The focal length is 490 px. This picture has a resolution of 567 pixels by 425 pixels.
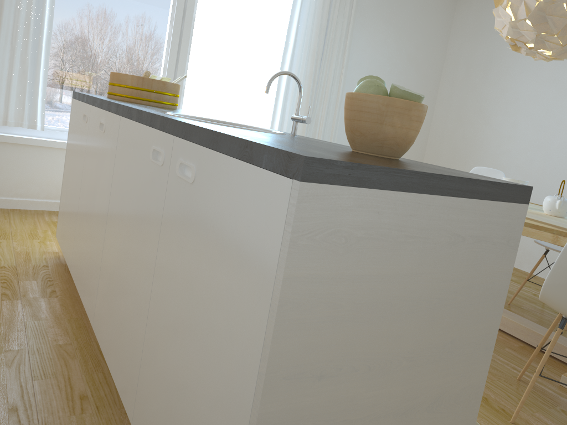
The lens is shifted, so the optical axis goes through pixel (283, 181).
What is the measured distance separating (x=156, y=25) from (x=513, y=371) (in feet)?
11.4

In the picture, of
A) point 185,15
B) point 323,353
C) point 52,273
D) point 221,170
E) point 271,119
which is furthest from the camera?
point 271,119

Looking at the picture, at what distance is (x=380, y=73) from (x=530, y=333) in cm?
316

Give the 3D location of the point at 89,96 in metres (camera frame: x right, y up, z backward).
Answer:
(-0.91, 0.40, -2.30)

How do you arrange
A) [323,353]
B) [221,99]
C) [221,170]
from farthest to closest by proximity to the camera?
[221,99] > [221,170] > [323,353]

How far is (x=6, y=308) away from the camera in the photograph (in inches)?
82.7

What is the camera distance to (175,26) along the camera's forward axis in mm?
4046

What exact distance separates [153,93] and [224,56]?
6.26 ft

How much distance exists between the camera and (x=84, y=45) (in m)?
3.76

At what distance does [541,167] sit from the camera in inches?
179

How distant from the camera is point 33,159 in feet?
12.0

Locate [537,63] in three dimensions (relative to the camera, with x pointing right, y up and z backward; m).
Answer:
(2.41, 1.12, -4.65)

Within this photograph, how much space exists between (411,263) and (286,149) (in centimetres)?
32

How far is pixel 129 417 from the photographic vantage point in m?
1.37

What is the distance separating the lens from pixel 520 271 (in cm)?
455

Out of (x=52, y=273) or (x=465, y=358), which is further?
(x=52, y=273)

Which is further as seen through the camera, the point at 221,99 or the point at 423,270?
the point at 221,99

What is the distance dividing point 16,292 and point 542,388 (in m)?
2.46

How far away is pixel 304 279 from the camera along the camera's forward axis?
79 centimetres

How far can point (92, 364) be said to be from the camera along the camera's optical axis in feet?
5.89

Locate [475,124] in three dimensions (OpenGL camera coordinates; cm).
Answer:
(203, 61, -518)

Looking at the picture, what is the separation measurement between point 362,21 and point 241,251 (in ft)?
14.7

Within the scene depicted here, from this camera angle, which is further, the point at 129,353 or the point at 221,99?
the point at 221,99
